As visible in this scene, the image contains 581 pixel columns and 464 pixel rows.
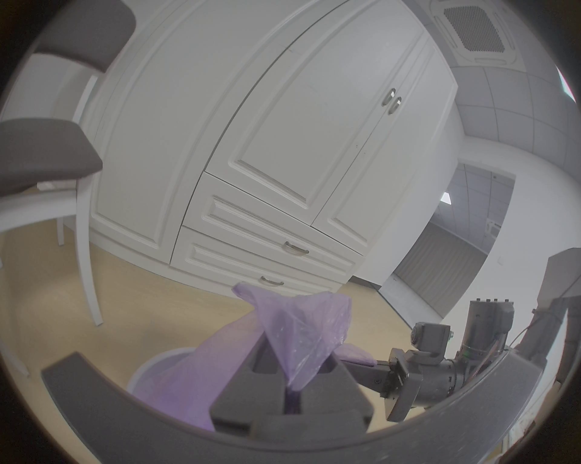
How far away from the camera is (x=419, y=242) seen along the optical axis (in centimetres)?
519.4

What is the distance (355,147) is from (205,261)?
0.667 meters

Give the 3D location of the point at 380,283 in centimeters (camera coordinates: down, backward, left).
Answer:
(74.7, -206.5, -133.3)

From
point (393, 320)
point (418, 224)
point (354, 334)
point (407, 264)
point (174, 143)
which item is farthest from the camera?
point (407, 264)

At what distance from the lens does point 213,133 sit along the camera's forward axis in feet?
1.159

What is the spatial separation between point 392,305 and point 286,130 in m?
2.472

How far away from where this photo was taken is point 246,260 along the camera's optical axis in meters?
0.563

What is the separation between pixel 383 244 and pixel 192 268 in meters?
1.842

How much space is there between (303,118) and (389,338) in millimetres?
1600

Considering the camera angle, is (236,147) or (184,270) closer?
(236,147)

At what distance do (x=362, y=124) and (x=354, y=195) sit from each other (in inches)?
10.37

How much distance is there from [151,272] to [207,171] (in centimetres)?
45.7

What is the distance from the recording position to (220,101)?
317 mm

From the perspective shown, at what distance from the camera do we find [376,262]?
1773mm

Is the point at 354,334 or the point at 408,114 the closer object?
the point at 408,114

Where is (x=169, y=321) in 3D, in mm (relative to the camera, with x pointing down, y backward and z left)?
(283, -381, 388)

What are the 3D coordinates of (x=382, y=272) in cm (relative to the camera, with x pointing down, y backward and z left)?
(55.9, -195.2, -128.1)

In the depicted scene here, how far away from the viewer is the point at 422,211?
1.661m

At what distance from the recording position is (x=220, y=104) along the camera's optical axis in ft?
1.052

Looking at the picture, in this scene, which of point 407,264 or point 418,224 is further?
point 407,264

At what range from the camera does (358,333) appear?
89.4 cm

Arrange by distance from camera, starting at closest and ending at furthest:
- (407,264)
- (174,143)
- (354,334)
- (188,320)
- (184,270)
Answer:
(174,143) → (188,320) → (184,270) → (354,334) → (407,264)
